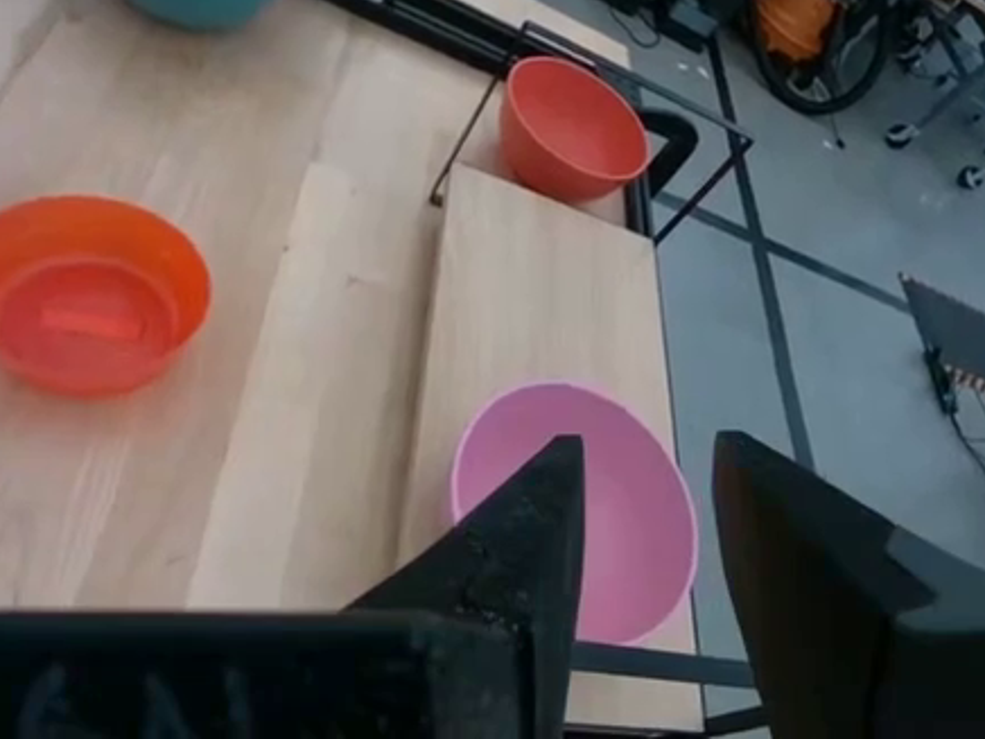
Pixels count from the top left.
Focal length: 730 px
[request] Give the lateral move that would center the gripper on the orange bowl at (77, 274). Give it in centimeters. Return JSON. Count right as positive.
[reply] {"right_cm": -30.8}
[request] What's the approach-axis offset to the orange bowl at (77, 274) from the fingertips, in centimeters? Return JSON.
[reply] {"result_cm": 32.1}
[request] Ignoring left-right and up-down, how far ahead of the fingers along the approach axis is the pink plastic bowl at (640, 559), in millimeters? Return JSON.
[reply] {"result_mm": 252}
